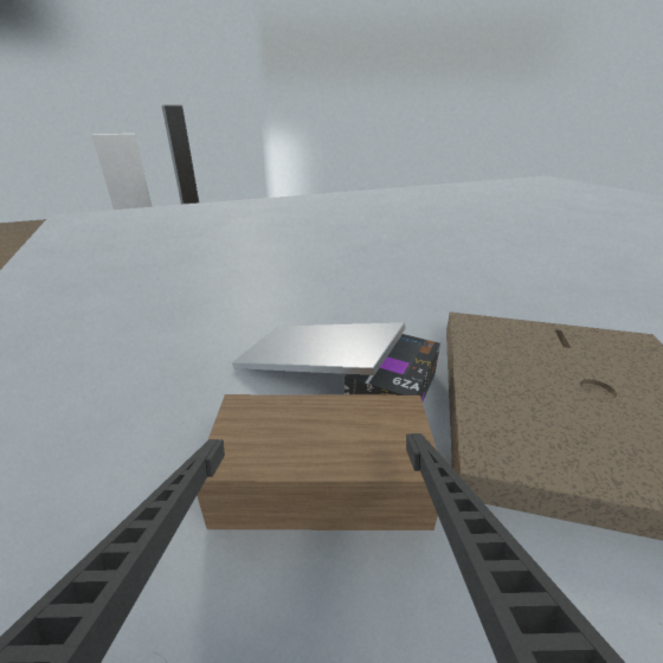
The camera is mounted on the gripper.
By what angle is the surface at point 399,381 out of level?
approximately 0 deg

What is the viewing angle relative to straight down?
approximately 59 deg

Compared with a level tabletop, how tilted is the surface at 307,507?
approximately 90 deg

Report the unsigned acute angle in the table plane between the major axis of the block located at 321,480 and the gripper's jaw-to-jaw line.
approximately 0 deg

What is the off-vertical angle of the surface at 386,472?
approximately 90 deg

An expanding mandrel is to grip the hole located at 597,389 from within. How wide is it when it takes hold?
approximately 1.9 cm

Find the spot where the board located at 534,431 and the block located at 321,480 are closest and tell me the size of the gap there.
approximately 1.3 cm

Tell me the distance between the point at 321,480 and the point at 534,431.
approximately 12.0 cm

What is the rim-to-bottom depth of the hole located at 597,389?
approximately 0.3 cm

